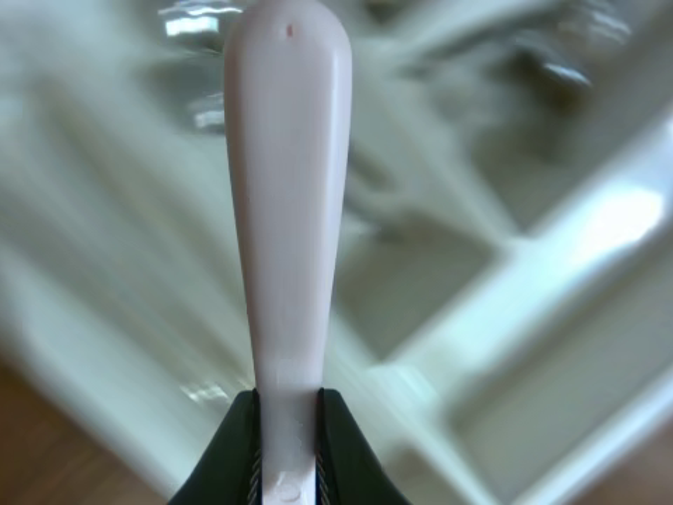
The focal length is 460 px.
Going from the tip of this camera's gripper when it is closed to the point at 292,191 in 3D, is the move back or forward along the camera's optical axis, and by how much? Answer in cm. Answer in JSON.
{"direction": "back", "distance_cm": 1.9}

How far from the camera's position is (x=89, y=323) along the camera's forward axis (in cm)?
18.6

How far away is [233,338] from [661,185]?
24.6 centimetres

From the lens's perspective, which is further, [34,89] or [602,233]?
[602,233]

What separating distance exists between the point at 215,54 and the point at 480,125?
133 mm

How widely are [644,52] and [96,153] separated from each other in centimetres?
27.6

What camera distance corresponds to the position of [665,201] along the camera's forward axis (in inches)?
10.52

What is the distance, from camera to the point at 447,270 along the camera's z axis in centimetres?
21.4

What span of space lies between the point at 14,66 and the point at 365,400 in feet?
0.735

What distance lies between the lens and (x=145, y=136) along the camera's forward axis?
20.0 centimetres

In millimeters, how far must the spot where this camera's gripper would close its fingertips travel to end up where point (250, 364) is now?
144

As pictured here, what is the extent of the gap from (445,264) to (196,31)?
0.505ft

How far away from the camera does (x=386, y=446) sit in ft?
0.844

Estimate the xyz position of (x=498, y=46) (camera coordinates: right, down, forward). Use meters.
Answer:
(0.079, -0.101, 0.230)

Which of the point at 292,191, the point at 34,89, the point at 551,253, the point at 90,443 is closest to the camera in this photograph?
the point at 292,191

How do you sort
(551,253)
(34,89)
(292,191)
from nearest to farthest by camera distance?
(292,191)
(34,89)
(551,253)

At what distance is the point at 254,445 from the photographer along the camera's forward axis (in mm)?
71

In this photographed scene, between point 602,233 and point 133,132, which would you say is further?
point 602,233

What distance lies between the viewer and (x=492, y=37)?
22.9cm

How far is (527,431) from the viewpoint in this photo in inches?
9.69

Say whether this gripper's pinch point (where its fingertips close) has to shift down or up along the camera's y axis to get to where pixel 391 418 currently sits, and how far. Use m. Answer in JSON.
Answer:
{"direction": "down", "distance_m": 0.058}

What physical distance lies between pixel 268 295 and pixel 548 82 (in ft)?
0.709

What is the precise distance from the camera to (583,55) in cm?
23.9

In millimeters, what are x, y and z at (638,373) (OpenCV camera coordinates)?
(157, 63, 251)

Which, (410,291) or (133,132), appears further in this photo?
(410,291)

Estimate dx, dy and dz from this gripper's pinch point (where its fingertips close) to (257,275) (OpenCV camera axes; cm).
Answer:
(-0.4, -3.0, -1.3)

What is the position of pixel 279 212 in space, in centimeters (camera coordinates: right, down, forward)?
(-1.0, -0.7, 7.7)
